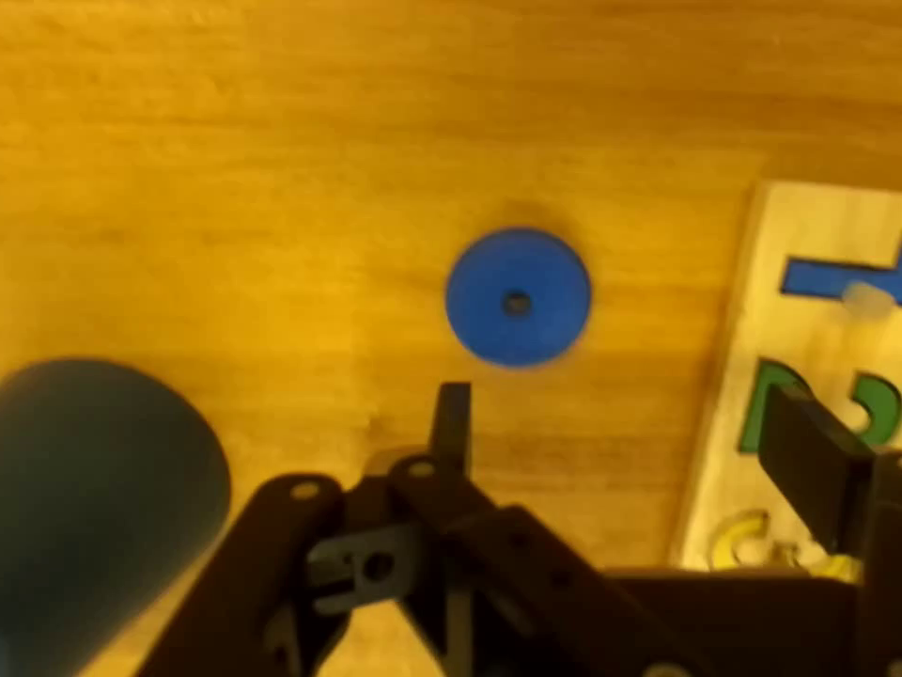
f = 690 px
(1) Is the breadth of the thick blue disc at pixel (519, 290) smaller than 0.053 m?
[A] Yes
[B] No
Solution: [A] Yes
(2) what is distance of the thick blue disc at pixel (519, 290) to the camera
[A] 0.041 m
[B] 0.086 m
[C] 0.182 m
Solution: [C] 0.182 m
